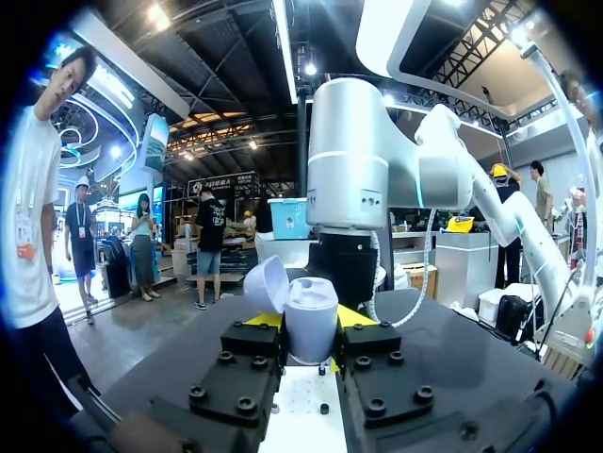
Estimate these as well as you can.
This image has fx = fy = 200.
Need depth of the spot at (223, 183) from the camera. 5.74 meters
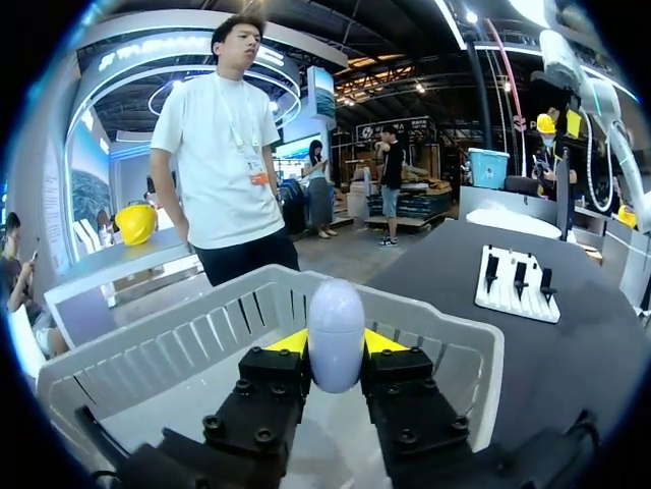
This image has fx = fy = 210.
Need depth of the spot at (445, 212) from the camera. 3.61 meters
